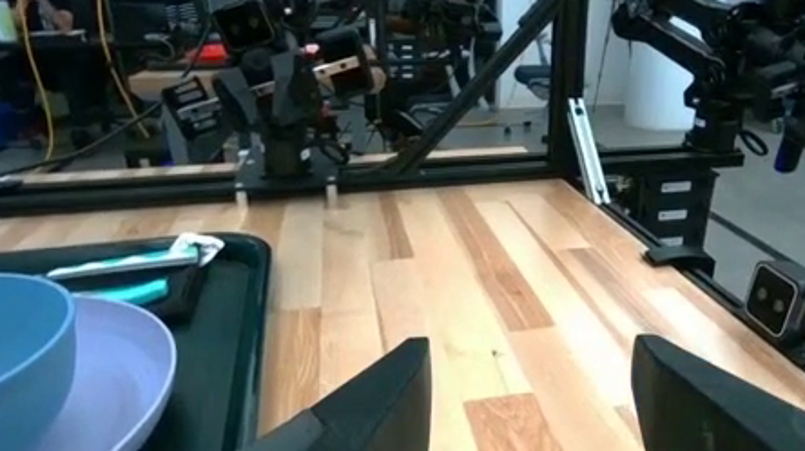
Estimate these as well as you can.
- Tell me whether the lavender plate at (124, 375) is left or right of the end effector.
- left
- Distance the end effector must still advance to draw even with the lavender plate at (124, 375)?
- approx. 22.0 centimeters
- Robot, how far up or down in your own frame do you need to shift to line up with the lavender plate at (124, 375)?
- down by 13.6 centimeters
